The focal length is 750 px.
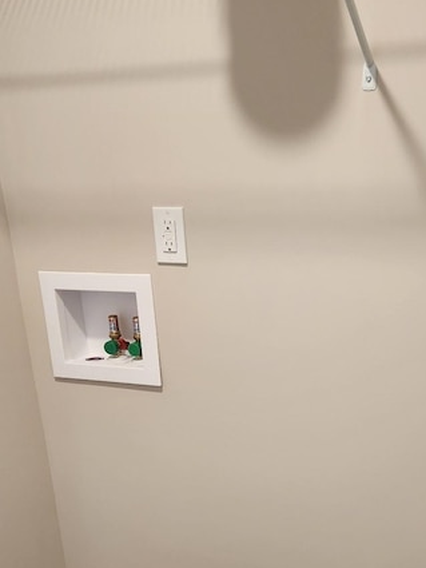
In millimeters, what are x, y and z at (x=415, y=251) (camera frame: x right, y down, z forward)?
(377, -59, 1384)

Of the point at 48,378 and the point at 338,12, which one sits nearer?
the point at 338,12

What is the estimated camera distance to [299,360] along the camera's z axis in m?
1.53

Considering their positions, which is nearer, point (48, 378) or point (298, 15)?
point (298, 15)

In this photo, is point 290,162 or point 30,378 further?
point 30,378

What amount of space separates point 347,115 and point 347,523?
84 cm

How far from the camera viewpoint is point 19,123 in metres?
1.73

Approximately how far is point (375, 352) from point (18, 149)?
900 millimetres

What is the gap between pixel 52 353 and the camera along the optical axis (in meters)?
1.81

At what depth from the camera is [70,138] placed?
5.49ft

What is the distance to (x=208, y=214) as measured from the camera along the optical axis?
5.11ft

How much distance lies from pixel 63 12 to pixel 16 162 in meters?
0.33

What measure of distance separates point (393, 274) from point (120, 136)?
0.63m

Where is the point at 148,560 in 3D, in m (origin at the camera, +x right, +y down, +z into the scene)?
(-0.16, 0.70, 1.84)

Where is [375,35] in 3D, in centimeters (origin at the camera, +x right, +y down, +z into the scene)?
(29, -43, 136)

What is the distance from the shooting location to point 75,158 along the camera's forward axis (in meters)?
1.68

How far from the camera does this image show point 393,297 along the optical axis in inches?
55.9

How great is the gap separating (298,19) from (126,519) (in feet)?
3.93

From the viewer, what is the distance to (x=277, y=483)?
1.62 metres

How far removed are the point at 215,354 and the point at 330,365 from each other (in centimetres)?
26

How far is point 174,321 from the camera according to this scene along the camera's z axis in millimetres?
1646
